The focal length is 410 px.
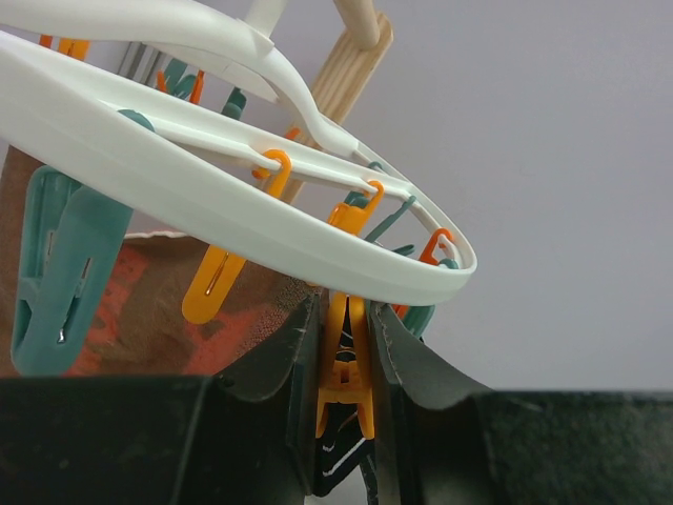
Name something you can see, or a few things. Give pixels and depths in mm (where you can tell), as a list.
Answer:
- orange clip (346, 368): 130 mm
- ring (211, 201)

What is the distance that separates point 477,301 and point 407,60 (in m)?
0.321

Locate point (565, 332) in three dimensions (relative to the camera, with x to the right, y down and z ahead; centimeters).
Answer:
(29.3, 10.5, 53.5)

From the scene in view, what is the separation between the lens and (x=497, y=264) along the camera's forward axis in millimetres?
535

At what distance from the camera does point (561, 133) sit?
0.496 meters

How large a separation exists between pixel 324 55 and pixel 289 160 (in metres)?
0.417

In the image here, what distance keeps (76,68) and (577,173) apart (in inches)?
21.21

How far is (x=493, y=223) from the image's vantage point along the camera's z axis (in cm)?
52.6

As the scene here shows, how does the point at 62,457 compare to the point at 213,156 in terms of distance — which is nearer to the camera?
the point at 62,457

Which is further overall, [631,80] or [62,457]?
[631,80]

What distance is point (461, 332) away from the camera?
1.825ft

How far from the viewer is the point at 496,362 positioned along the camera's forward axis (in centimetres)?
55.6

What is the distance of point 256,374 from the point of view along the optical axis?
0.079 metres

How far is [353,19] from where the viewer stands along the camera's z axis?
1.128ft

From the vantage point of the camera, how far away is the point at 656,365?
1.708ft

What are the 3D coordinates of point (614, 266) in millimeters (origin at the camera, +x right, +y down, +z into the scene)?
(343, 17, 512)

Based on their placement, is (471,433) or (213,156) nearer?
(471,433)

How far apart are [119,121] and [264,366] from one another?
5.6 cm
